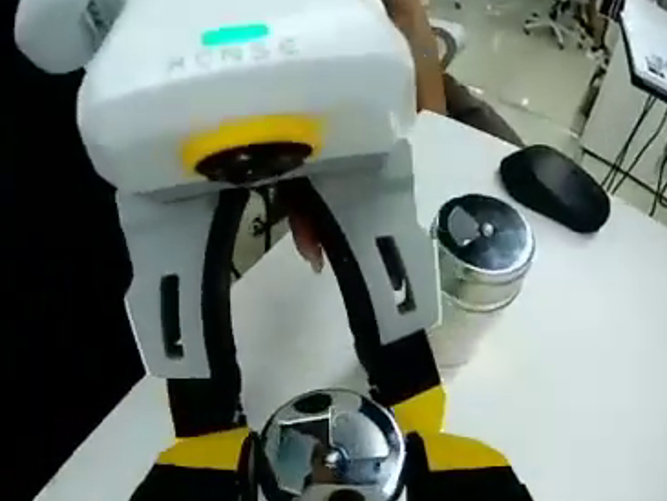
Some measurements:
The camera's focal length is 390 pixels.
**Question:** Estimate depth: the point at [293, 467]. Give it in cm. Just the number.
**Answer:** 9.7

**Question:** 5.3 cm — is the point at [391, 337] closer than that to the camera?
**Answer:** No.

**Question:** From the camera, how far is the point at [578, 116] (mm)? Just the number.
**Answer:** 1812

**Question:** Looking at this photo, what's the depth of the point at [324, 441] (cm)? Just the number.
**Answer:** 10.0

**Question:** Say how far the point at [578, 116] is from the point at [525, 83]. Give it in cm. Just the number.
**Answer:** 40.3

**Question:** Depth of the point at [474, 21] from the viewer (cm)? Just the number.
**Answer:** 269.6

